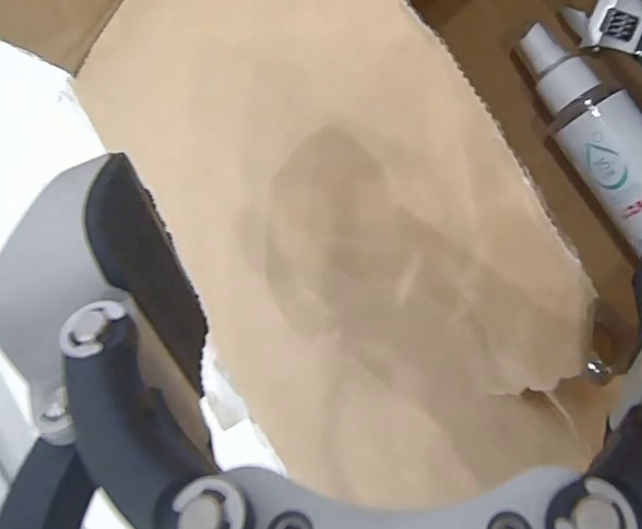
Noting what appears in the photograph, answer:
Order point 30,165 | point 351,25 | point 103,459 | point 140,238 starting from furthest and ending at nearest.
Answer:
point 30,165 → point 351,25 → point 140,238 → point 103,459

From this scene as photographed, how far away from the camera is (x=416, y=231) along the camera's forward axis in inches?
5.22

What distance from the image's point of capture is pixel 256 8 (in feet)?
0.483

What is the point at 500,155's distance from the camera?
0.373ft

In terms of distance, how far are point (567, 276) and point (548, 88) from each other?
15.3 centimetres

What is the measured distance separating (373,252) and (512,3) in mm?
188

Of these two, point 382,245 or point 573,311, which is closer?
point 573,311

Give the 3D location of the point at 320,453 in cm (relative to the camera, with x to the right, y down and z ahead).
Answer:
(0.0, 5.5, 16.7)

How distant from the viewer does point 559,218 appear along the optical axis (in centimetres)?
25.9

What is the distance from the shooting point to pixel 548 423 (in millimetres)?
127

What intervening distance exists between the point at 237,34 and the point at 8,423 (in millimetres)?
1995

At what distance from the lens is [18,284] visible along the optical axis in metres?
0.095

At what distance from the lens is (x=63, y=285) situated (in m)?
0.094

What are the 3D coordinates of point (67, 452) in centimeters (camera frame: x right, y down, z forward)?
(-3.8, 2.8, 9.0)

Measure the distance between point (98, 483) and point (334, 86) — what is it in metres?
0.102

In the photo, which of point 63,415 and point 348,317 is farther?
point 348,317

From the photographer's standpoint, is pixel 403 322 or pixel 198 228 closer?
pixel 403 322

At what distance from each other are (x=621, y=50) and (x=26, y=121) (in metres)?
0.489

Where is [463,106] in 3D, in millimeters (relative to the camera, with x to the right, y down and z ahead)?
(34, -37, 117)

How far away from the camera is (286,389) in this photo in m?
0.169

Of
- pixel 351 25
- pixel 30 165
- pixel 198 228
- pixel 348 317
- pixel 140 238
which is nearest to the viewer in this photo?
pixel 140 238

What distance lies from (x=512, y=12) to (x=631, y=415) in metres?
0.237

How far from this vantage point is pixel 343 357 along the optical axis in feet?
0.511
